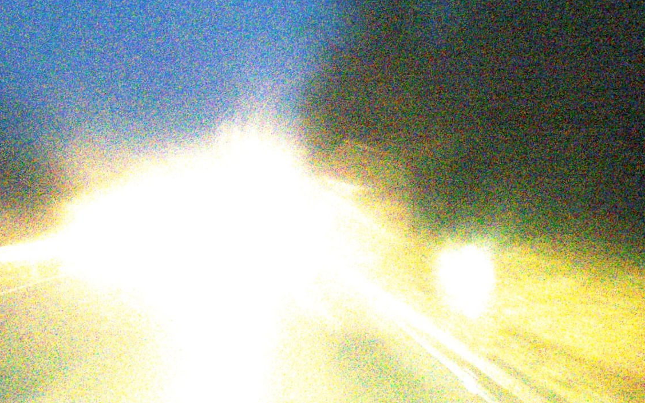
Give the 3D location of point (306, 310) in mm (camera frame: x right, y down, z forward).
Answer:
(-256, 1655, 14667)

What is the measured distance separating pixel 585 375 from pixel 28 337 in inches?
251

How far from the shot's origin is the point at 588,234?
15.3 meters

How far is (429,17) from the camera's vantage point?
28.5 m

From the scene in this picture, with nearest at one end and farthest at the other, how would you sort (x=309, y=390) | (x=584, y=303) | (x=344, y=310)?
(x=309, y=390)
(x=584, y=303)
(x=344, y=310)

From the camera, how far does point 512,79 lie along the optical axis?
2284 cm

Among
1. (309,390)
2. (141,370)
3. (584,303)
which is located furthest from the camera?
(584,303)

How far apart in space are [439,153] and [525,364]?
24.8 meters

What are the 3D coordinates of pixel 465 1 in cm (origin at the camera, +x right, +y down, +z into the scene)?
(383, -512, 2504)

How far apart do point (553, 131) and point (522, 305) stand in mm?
10003

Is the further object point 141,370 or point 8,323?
point 8,323

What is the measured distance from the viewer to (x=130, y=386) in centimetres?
813

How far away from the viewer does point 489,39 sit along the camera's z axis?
72.6ft

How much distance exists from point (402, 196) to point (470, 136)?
10807 millimetres

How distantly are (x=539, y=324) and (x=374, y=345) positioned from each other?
2.14m

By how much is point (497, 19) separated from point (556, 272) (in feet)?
42.2

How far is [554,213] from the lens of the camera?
19447 millimetres

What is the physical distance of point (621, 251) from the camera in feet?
42.2

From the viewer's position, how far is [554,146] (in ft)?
64.2

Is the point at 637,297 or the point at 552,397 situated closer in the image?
the point at 552,397

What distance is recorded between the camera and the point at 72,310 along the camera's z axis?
1411 cm

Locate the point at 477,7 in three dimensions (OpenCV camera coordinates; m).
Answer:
(4.24, -5.06, 25.55)

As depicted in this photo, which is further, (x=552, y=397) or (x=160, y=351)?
(x=160, y=351)
